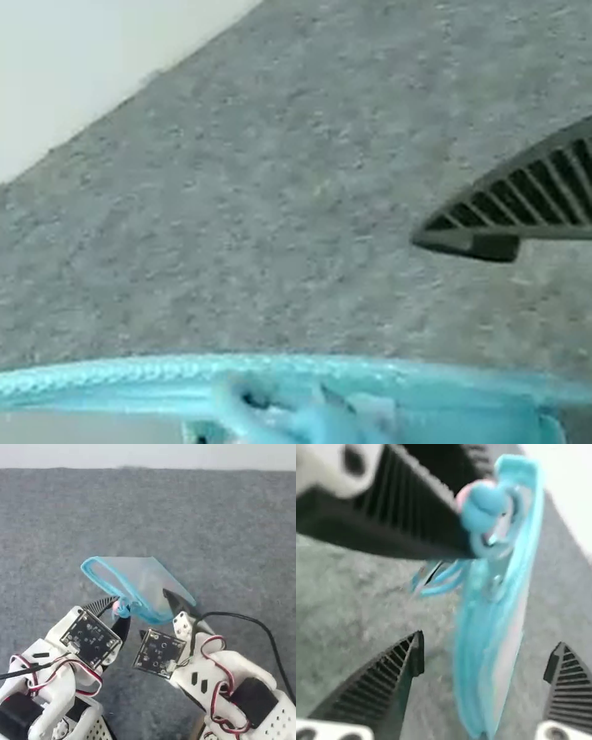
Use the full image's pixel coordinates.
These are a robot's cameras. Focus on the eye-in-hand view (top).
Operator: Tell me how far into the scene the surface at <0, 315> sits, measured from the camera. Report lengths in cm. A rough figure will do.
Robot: 41
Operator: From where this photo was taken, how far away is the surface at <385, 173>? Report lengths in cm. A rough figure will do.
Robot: 39
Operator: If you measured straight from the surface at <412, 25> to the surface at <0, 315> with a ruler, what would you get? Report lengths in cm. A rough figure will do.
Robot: 23
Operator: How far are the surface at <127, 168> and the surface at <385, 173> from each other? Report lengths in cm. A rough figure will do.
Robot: 13
